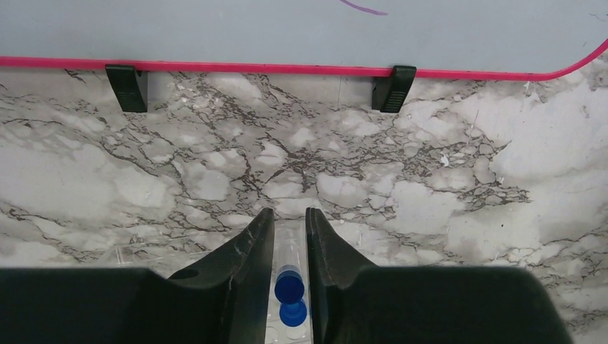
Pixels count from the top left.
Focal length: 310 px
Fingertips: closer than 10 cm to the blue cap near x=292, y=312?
yes
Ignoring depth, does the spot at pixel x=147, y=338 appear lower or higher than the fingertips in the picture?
lower
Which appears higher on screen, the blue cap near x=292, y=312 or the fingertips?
the fingertips
